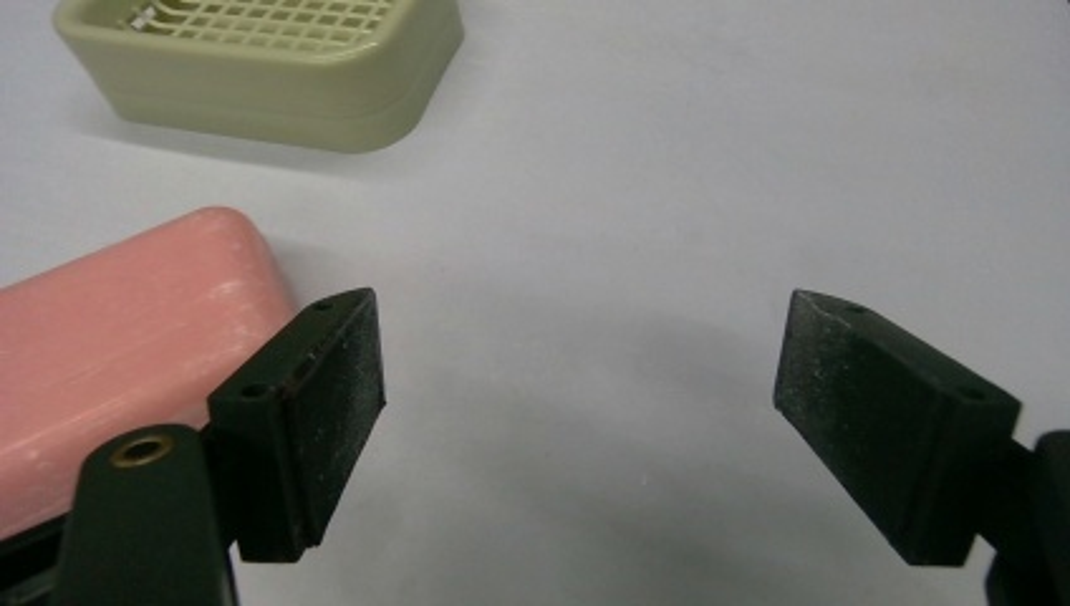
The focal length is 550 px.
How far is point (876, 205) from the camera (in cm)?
16.2
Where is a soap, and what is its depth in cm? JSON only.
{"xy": [112, 367], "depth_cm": 11.3}
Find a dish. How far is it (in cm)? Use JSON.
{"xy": [263, 61], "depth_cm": 16.2}
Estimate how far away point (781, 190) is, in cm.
16.7
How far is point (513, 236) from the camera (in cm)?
16.3
